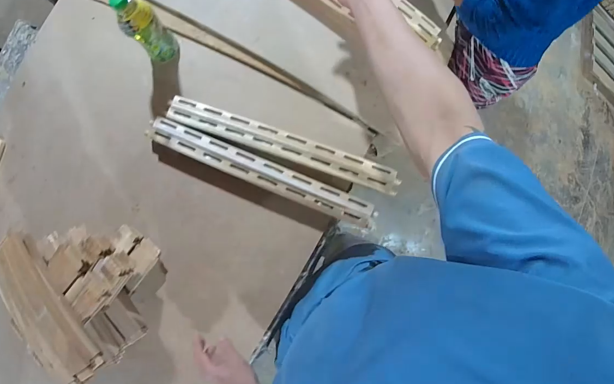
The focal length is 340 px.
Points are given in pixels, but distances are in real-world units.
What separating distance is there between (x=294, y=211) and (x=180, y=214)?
213 millimetres

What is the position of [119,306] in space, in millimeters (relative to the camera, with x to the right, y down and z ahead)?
(-329, 211, 505)

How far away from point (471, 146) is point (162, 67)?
1.910 ft

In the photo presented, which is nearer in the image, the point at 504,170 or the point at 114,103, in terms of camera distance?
the point at 504,170

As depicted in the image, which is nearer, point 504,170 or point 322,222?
point 504,170

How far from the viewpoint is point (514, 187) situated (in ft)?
0.727

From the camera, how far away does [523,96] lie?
1553mm

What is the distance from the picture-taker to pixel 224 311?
593 millimetres

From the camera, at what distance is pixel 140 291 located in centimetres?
59.6

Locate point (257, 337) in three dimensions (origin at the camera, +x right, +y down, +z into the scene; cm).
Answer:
(-9.2, 28.5, 60.4)

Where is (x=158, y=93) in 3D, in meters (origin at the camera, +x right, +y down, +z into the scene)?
(-0.296, -0.194, 0.600)

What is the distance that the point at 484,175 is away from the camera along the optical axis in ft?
0.765

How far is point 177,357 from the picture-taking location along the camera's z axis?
0.589 m

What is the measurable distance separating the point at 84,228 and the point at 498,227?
0.662 meters

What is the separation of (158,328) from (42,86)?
622mm

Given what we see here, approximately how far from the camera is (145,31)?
46.2 cm

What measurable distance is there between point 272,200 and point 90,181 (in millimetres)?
392

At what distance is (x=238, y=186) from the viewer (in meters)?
0.601

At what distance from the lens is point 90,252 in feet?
1.508

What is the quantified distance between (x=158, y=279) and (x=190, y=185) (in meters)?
0.200
